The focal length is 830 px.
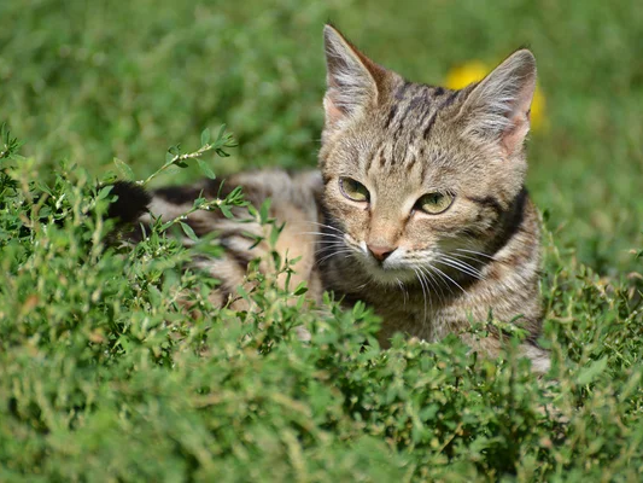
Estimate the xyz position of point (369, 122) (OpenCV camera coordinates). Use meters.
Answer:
(0.21, -0.51, 3.57)

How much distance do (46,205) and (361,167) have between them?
4.16 feet

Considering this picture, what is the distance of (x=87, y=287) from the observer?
240 centimetres

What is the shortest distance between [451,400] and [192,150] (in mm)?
3012

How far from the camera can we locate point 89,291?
7.84 ft

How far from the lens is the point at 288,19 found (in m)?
5.82

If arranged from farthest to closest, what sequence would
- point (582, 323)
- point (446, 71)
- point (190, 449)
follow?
point (446, 71) → point (582, 323) → point (190, 449)

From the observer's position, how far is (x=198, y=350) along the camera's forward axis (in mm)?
2649

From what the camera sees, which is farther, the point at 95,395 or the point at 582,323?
the point at 582,323

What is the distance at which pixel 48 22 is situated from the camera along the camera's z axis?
17.6 ft

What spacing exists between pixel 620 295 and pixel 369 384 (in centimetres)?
136

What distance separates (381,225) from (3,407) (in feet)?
5.43

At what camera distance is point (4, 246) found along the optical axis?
8.82 ft

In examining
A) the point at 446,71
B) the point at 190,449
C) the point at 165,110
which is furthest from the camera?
the point at 446,71

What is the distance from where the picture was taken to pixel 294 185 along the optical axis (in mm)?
4259

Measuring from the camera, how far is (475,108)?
3.40 meters

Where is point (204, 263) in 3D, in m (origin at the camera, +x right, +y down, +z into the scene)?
(-0.52, 0.10, 3.67)

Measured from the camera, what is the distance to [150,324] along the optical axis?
2489 millimetres

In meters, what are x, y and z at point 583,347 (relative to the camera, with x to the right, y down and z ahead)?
(0.90, 0.36, 2.84)

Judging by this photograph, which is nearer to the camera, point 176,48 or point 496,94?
point 496,94

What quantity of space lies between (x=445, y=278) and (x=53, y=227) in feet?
5.41

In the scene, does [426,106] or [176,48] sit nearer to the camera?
[426,106]

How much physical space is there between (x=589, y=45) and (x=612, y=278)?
337 cm
